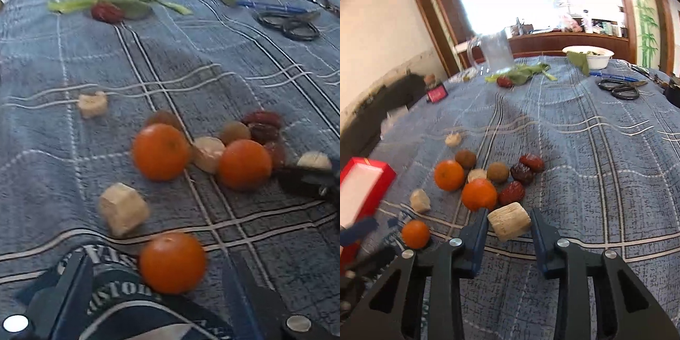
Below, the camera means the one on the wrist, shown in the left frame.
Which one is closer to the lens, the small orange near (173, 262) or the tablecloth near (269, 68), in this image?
small orange
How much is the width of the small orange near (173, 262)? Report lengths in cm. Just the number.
3.2
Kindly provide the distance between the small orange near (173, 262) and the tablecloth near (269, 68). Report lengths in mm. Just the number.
252
